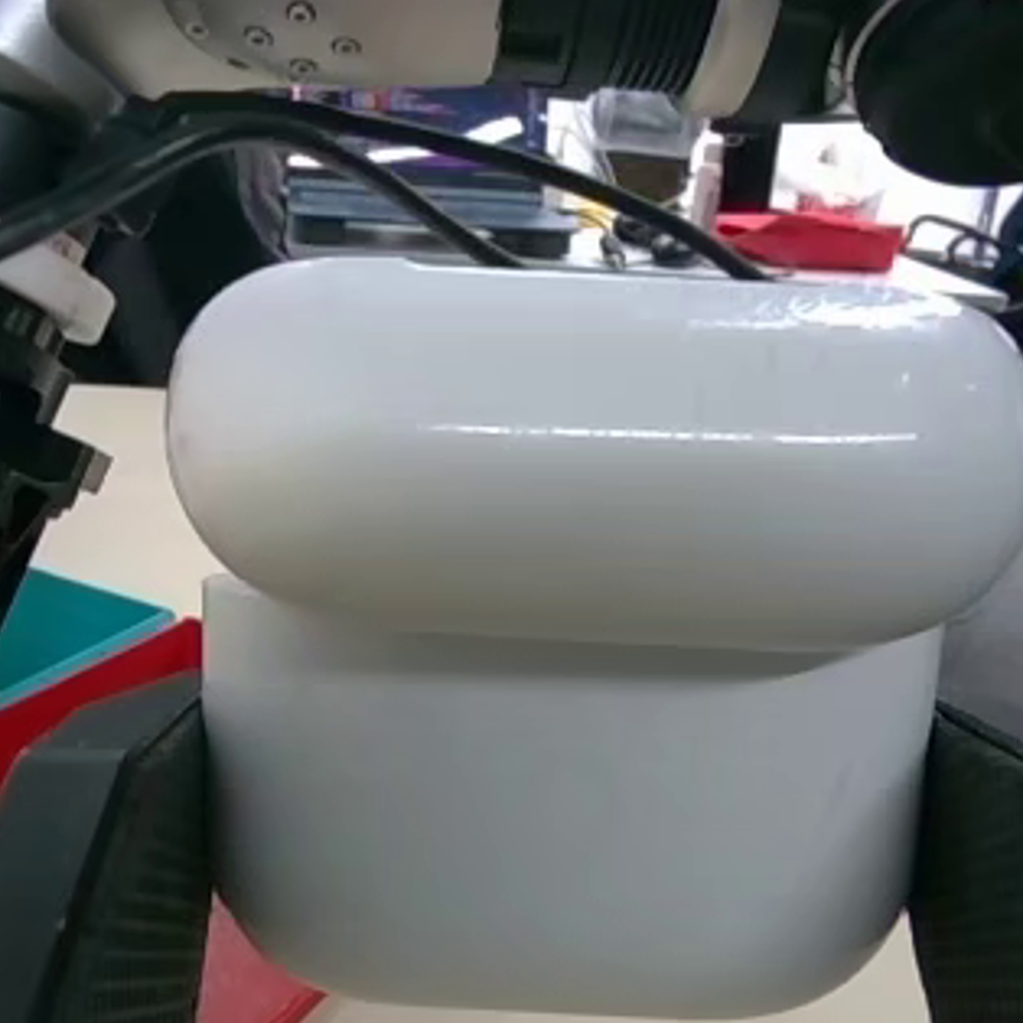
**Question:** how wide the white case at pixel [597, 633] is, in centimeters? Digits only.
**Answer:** 4.9

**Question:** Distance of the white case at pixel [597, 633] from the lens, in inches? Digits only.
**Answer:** 3.1

